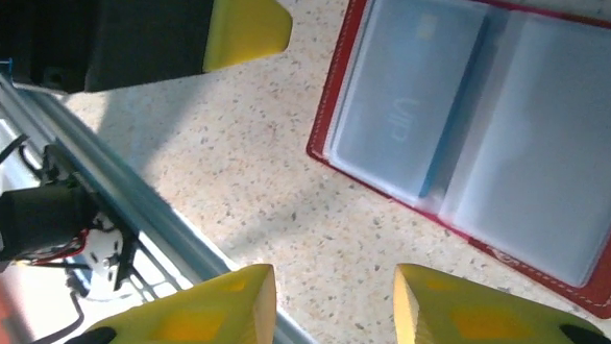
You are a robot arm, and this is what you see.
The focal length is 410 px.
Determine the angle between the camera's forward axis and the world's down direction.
41°.

